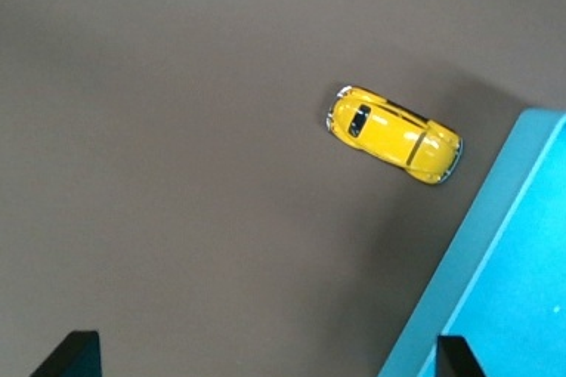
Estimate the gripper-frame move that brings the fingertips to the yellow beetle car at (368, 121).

right: 2.3 in; up: 1.6 in; forward: 11.1 in

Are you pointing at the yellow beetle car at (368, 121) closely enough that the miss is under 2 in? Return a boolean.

false

